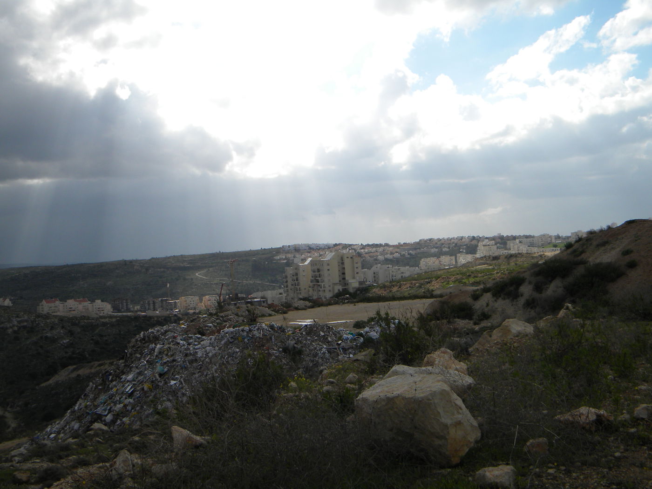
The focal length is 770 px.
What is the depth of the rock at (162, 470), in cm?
640.0
